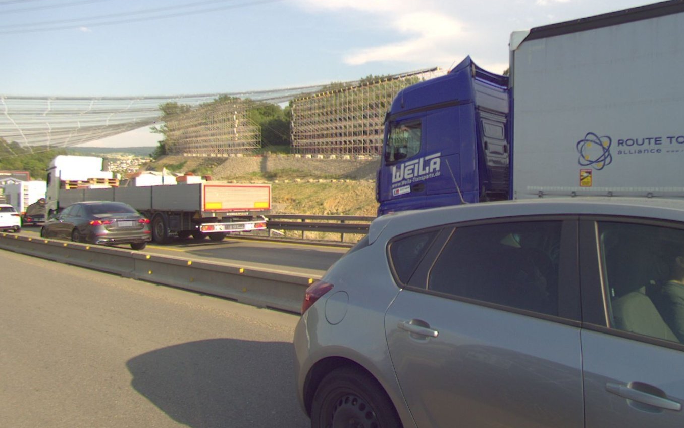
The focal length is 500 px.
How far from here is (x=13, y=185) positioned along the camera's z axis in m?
33.8

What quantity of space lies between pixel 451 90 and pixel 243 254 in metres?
7.91

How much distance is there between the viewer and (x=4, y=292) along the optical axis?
8.79 m

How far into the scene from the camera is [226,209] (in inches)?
638

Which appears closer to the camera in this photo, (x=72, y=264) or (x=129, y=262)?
(x=129, y=262)

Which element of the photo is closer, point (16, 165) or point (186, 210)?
point (186, 210)

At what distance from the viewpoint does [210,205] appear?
1580 cm

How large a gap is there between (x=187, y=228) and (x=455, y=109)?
1116 centimetres

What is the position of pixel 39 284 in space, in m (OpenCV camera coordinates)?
(-5.39, 1.22, 9.53)

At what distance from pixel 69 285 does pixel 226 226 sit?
22.6 ft

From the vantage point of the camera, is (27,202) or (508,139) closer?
(508,139)

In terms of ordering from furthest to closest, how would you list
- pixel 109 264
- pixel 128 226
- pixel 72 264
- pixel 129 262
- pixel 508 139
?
pixel 128 226
pixel 72 264
pixel 109 264
pixel 129 262
pixel 508 139

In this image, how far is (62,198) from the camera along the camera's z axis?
81.5 feet

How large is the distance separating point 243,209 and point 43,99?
66.9 m

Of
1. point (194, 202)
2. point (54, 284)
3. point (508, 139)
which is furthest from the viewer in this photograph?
point (194, 202)

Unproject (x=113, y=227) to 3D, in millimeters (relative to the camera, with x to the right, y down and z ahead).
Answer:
(-6101, 340, 14101)

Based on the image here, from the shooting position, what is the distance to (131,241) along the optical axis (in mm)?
14332

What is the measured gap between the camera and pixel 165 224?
17.4m

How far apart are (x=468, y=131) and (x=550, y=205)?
246 inches

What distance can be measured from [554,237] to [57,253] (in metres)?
13.9

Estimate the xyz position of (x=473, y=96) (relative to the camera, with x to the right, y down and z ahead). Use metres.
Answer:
(2.26, -1.96, 8.40)

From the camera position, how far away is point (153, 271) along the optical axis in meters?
9.37

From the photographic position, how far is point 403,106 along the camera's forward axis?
31.3ft
